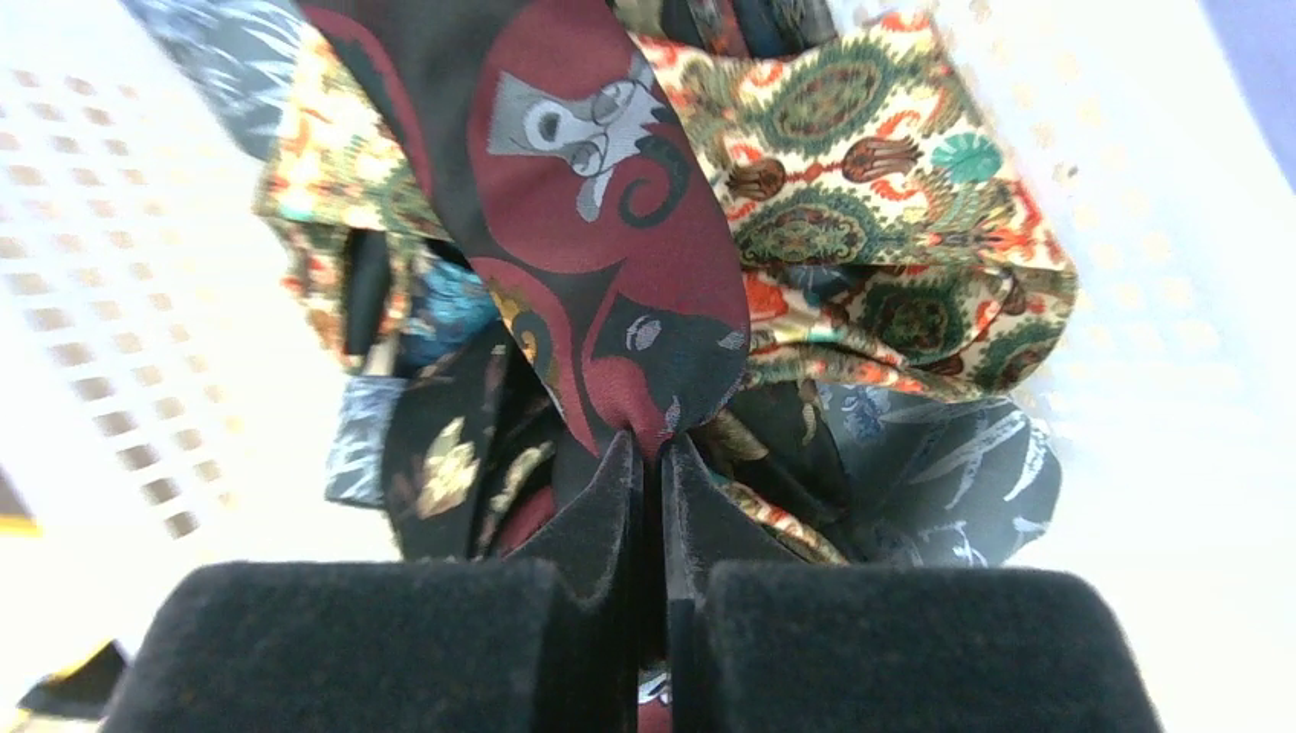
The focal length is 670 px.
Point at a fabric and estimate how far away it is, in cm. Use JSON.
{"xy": [870, 191], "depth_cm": 16.1}
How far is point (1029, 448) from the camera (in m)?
0.18
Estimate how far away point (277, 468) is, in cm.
20.1
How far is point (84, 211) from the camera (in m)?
0.18
